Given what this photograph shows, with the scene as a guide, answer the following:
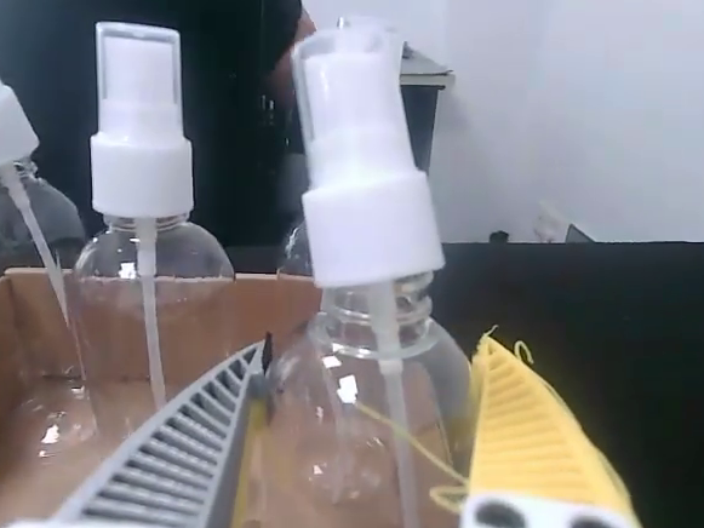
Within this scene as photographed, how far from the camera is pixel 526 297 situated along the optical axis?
0.338m

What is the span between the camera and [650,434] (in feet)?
0.806

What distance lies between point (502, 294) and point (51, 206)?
252mm

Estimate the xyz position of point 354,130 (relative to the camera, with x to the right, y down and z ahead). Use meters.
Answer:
(0.000, -0.023, 0.094)

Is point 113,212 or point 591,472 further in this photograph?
point 113,212

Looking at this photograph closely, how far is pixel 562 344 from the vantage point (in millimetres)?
298

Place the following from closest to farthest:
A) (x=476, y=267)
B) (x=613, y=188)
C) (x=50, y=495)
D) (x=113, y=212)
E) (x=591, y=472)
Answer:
(x=591, y=472) → (x=113, y=212) → (x=50, y=495) → (x=476, y=267) → (x=613, y=188)

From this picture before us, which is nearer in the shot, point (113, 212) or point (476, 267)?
point (113, 212)

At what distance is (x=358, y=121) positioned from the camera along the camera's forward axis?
0.094 meters

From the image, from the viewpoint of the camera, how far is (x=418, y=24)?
1.418 meters

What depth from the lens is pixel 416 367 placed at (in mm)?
102

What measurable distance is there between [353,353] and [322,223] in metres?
0.025

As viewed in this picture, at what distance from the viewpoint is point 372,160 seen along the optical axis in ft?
0.309

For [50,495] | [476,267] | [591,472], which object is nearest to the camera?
[591,472]

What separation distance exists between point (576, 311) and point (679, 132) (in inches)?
30.06

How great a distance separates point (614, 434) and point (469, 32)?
134.0 centimetres

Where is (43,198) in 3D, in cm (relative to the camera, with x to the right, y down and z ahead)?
(-9.7, -2.1, 17.1)

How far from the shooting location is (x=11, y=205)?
172 mm

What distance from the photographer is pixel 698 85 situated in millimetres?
878

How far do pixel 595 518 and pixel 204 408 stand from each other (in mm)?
70

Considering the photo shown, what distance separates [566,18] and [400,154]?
127.5 cm

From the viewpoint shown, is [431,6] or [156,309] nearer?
[156,309]

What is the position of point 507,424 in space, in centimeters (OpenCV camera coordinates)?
(2.8, 2.9, 10.1)
